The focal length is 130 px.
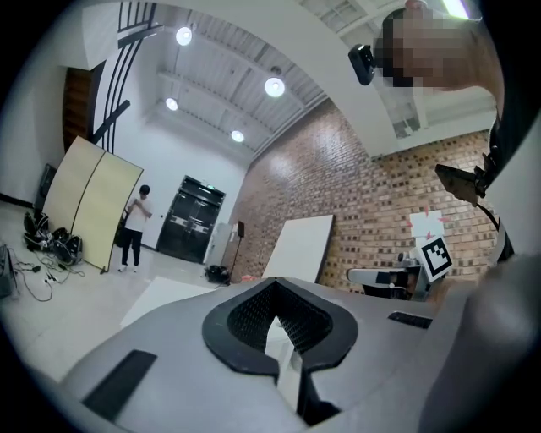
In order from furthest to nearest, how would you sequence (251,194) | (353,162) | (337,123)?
(251,194) > (337,123) > (353,162)

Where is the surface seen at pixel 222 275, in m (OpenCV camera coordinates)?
(-1.419, 1.730, 3.292)

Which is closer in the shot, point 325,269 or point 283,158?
point 325,269

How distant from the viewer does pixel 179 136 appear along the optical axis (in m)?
4.456

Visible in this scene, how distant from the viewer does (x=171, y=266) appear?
3035 mm

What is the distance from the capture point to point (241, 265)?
3.047 metres

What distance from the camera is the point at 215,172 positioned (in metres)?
5.455

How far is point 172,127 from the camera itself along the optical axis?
424.5cm

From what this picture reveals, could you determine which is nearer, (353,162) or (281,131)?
(353,162)

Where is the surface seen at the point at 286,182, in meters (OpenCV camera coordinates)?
(0.318, -0.721, 2.788)

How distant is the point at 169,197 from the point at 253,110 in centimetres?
480.3

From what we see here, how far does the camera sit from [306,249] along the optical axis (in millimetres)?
1502

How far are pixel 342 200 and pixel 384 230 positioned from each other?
64.3cm

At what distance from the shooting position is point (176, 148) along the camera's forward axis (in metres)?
4.382

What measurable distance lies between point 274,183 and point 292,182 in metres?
0.798

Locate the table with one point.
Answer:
(161, 292)

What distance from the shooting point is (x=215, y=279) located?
321.3cm

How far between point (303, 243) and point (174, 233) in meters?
4.969
